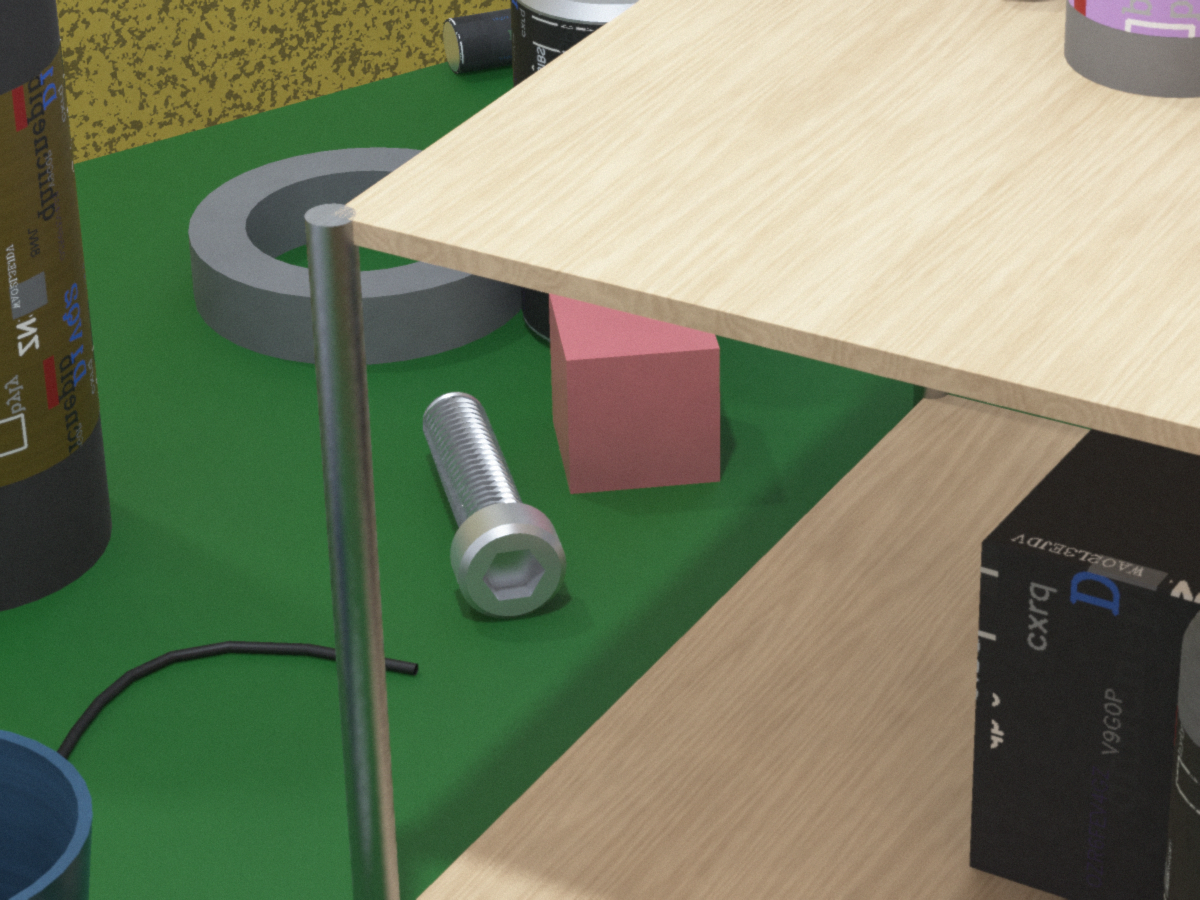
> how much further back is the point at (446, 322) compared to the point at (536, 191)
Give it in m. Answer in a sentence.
That's about 0.358 metres.
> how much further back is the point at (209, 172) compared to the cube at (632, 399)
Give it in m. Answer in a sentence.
That's about 0.215 metres.
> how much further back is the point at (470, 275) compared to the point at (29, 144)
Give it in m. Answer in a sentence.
That's about 0.178 metres.
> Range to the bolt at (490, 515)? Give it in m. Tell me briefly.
0.971 metres.
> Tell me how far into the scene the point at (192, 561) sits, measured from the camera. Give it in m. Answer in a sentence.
The point at (192, 561) sits about 1.011 metres away.
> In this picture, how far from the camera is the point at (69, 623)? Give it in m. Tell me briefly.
Roughly 0.984 metres.
